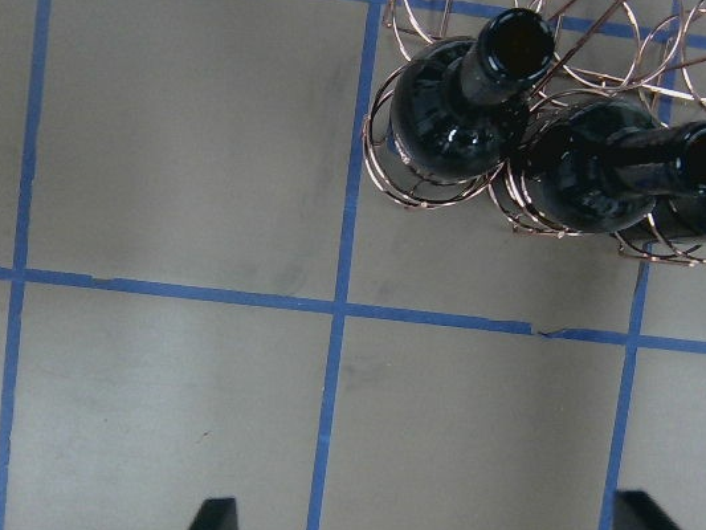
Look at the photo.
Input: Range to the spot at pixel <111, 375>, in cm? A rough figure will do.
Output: 48
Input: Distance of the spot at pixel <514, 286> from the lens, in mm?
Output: 478
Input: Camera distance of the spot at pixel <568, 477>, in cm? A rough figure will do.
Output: 49
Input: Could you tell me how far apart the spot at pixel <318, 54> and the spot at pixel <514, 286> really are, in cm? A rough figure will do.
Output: 23
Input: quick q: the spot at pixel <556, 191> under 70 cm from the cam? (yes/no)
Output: Yes.
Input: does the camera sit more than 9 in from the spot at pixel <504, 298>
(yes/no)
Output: Yes.
